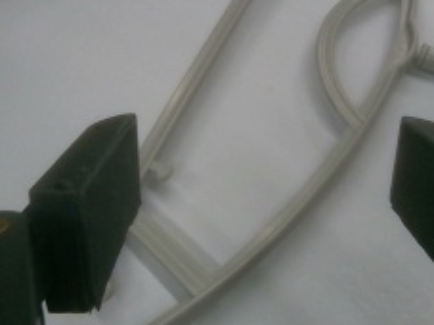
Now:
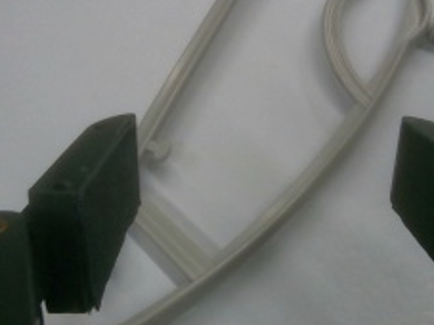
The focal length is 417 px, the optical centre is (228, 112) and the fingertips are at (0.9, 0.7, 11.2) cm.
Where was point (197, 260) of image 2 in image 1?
[198, 276]
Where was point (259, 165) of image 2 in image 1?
[257, 184]
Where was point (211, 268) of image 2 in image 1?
[212, 283]
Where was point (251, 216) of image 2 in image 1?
[251, 234]
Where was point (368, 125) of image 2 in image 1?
[360, 146]
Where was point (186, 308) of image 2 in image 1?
[187, 324]
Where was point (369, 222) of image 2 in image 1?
[362, 239]
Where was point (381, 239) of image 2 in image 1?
[372, 256]
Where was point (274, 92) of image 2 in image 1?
[271, 115]
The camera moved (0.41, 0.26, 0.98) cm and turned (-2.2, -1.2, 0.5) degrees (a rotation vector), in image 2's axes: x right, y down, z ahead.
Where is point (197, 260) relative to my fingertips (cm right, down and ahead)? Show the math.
Same point in image 1: (198, 276)
Lens distortion: small
With the camera's turn undone = (198, 276) rotated by (2.2, 1.2, -0.5) degrees = (208, 258)
Shift in x = 208 - 197 = 11 px
Pixels from centre = 208 - 228 = -20 px
Depth = (focal length * move right - pixels from centre * move ahead) / shift = (417 * 0.41 - (-20) * 0.98) / 11 = (170.97 - (-19.6)) / 11 = 190.57 / 11 = 17.3 cm
Right of the camera = (x - centre x) * depth / focal length = (197 - 228) * 17.3 / 417 = -1.3 cm
Down from the camera = (y - centre y) * depth / focal length = (260 - 112) * 17.3 / 417 = 6.1 cm
From the fingertips = (right, down, depth) - fingertips = (-1.3, 6.1, 17.3) - (0.9, 0.7, 11.2) = (-2.2, 5.4, 6.1) cm
Is that point where the fingertips would close? no
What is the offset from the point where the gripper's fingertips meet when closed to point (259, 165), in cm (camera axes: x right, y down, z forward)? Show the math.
Same point in image 1: (257, 184)
Lens distortion: small
With the camera's turn undone = (257, 184) rotated by (2.2, 1.2, -0.5) degrees = (266, 167)
Shift in x = 266 - 259 = 7 px, too small to triangulate
Depth ≈ 18.8 cm
Right of the camera = (x - centre x) * depth / focal length = (259 - 228) * 18.8 / 417 = 1.4 cm
Down from the camera = (y - centre y) * depth / focal length = (165 - 112) * 18.8 / 417 = 2.4 cm
From the fingertips = (right, down, depth) - fingertips = (1.4, 2.4, 18.8) - (0.9, 0.7, 11.2) = (0.5, 1.7, 7.6) cm
Is that point where the fingertips would close? no
